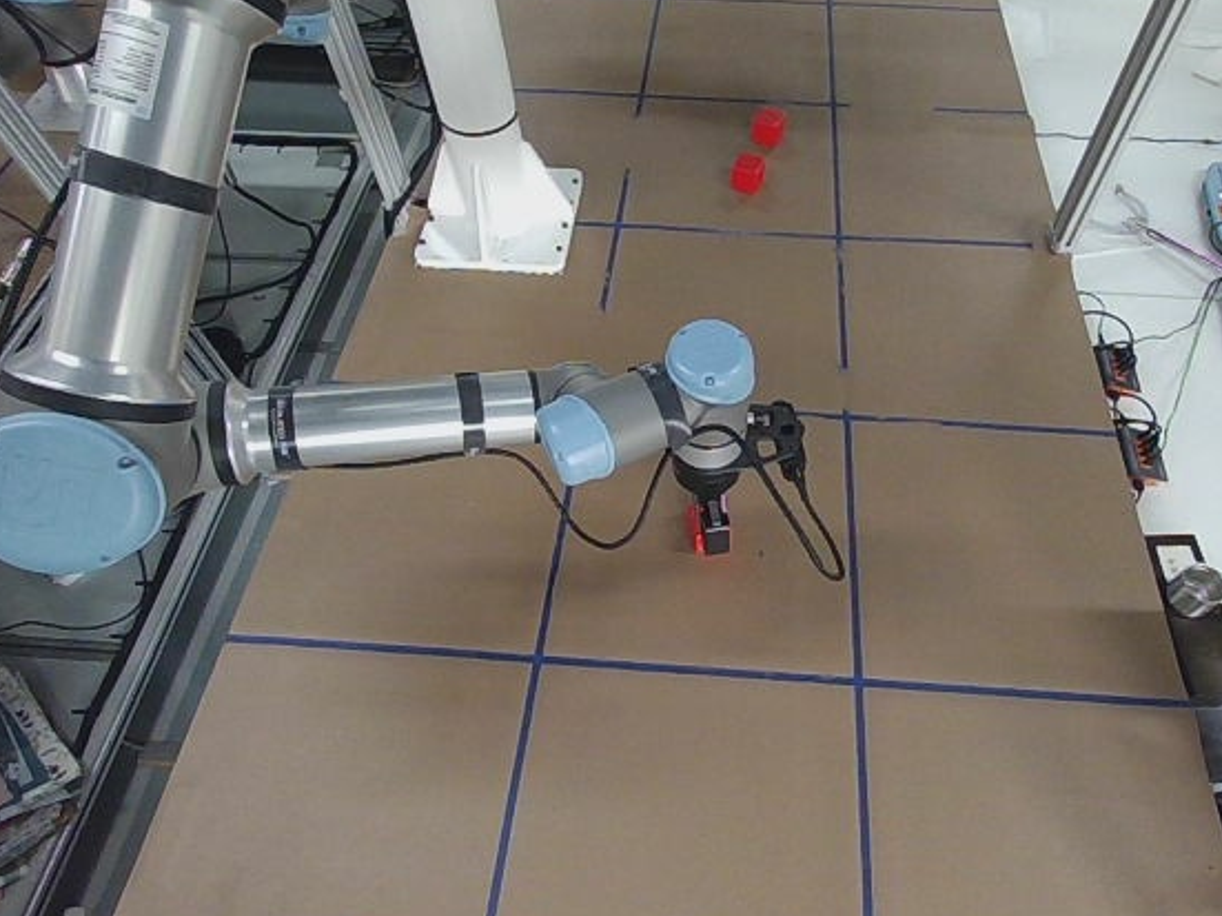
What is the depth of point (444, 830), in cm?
91.4
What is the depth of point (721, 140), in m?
1.63
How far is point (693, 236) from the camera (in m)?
1.47
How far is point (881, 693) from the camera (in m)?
1.00
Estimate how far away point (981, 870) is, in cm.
89.0
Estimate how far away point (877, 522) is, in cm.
113.6
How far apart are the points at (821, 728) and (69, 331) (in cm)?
82.8
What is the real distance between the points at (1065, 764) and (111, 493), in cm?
98.0
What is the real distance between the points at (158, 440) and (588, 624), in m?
0.59
